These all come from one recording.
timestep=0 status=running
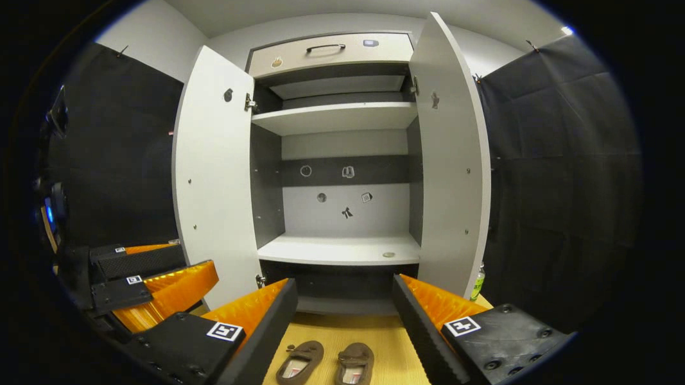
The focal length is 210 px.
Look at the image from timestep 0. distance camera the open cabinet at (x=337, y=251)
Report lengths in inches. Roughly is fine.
23 inches.

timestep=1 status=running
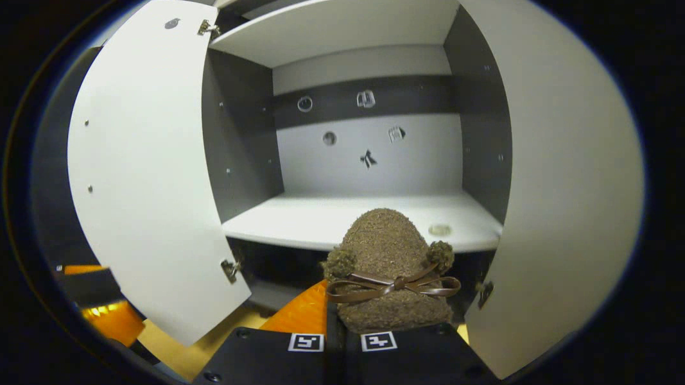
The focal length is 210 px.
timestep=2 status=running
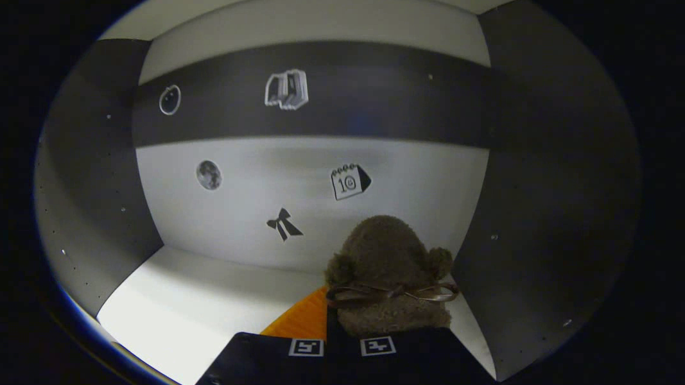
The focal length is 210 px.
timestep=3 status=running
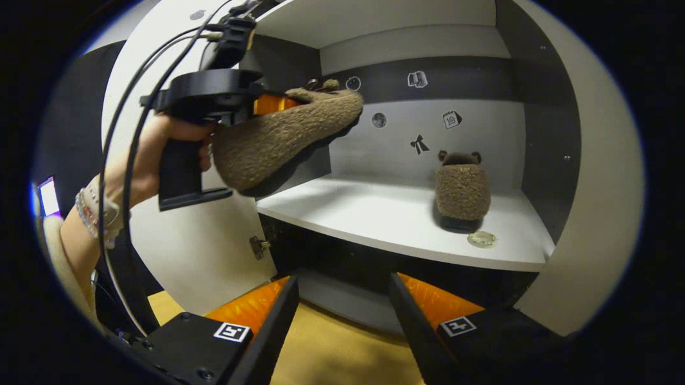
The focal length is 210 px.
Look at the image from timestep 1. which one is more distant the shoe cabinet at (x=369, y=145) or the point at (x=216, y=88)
The shoe cabinet at (x=369, y=145).

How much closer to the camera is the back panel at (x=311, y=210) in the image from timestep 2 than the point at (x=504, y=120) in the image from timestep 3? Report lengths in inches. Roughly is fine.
3 inches.

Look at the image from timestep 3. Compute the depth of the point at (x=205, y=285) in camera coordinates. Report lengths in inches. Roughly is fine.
11 inches.

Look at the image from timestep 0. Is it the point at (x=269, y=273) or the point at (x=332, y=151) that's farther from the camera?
The point at (x=332, y=151).

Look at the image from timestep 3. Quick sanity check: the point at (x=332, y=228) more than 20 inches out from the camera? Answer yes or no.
No.

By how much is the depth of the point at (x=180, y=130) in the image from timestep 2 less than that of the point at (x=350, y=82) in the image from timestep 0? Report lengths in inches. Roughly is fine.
18 inches.

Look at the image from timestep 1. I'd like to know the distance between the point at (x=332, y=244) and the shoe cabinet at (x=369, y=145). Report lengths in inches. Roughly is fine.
13 inches.

